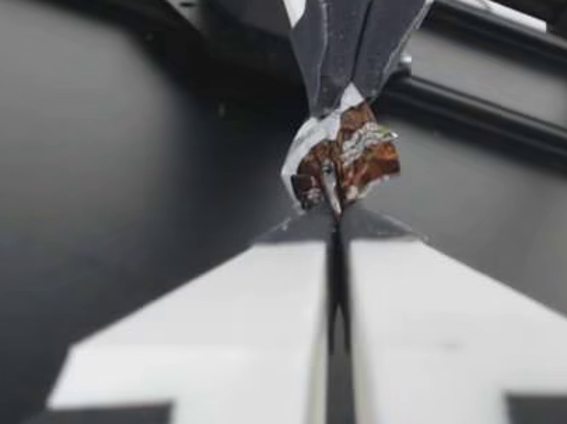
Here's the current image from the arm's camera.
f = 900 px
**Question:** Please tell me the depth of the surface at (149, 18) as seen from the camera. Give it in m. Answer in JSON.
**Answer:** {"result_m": 0.611}

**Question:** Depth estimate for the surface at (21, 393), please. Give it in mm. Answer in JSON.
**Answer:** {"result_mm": 363}

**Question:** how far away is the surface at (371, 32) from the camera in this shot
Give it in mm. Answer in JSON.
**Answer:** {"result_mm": 173}

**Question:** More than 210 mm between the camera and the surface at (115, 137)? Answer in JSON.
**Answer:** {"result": true}

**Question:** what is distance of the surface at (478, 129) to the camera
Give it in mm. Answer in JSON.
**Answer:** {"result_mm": 634}

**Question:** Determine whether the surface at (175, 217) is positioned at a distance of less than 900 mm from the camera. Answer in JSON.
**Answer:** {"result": true}

